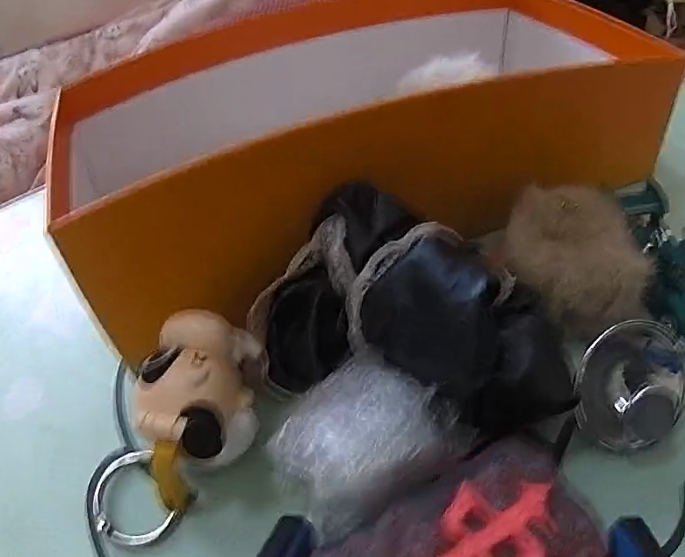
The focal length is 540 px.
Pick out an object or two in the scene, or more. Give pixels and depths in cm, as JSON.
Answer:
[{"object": "metal reflector", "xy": [637, 380], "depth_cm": 11.9}, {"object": "fur ball", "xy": [584, 257], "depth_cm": 14.4}, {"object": "dog keychain", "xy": [198, 380], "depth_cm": 12.4}, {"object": "open orange box", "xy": [373, 169], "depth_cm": 15.5}]

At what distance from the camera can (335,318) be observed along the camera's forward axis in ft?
0.454

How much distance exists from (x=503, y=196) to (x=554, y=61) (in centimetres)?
11.5

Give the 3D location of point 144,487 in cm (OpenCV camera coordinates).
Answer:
(-5.9, 5.5, 13.8)

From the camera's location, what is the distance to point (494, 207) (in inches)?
7.29

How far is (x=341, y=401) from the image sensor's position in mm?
119

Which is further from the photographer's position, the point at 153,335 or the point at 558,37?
the point at 558,37

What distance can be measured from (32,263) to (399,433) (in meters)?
0.205

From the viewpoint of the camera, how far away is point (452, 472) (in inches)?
4.27

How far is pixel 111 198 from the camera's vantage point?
5.03 inches

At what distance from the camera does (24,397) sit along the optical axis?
0.557ft

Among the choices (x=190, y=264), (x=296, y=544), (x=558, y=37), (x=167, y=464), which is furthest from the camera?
(x=558, y=37)

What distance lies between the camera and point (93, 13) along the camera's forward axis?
1.088m

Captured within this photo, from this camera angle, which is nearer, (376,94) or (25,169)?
(376,94)

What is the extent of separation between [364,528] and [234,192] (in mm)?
90

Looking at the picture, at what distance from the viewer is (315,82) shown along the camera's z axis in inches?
10.02

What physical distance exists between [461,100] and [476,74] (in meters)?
0.069

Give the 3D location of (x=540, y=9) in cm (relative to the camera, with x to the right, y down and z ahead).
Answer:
(9.2, -14.4, 24.1)
